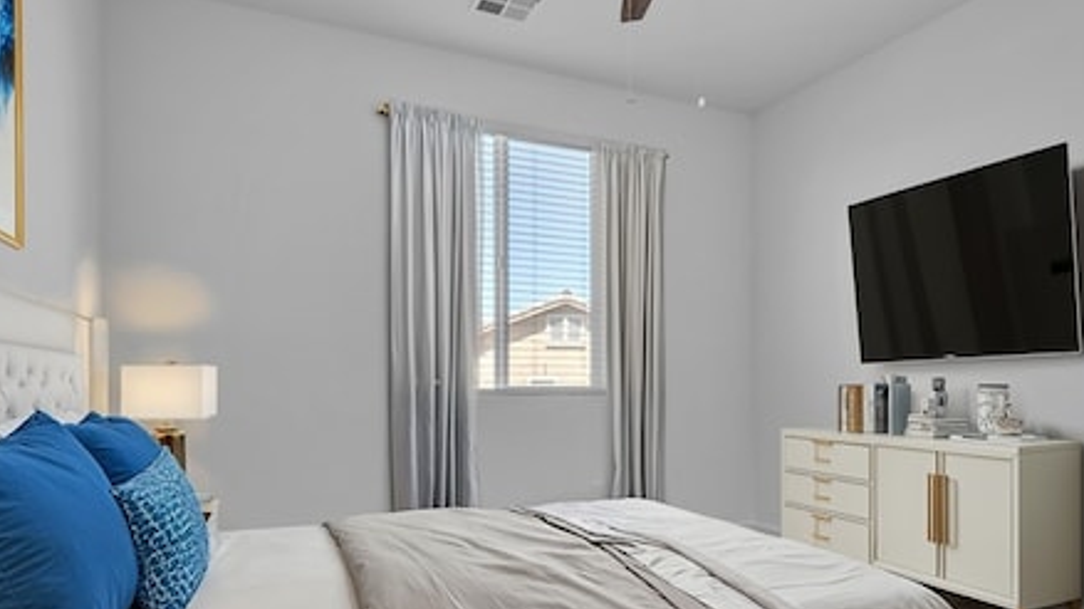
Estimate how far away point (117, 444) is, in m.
1.959
